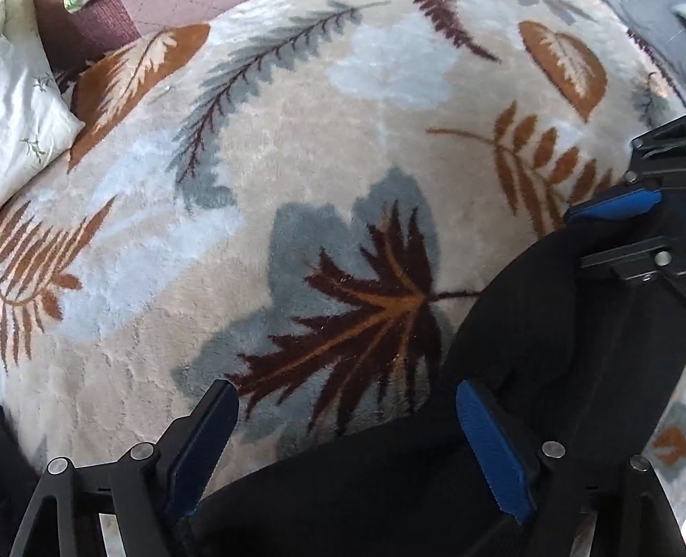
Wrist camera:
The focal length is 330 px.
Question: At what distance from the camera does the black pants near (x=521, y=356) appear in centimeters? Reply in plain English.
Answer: About 13.9 cm from the camera.

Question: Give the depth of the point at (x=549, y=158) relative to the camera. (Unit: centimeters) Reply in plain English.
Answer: Its depth is about 18.4 cm.

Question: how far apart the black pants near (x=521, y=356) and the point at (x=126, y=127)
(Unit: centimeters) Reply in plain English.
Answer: Approximately 29.2 cm.

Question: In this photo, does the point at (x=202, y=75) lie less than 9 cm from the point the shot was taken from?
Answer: Nope.

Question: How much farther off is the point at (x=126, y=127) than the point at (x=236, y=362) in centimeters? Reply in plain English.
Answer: The gap is 4.5 cm.

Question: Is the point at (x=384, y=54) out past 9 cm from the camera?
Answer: Yep.

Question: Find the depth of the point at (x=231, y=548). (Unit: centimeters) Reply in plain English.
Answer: Maybe 10.7 cm.

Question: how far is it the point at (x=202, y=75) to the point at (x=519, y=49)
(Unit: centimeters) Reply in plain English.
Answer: About 27.0 cm apart.

